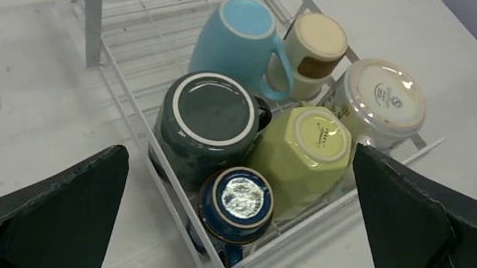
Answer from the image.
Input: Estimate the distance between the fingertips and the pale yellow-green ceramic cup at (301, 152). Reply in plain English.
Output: The pale yellow-green ceramic cup at (301, 152) is located 165 mm from the end effector's fingertips.
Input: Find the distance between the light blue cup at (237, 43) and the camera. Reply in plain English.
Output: The z-distance from the camera to the light blue cup at (237, 43) is 360 mm.
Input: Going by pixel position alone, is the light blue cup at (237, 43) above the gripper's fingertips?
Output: Yes.
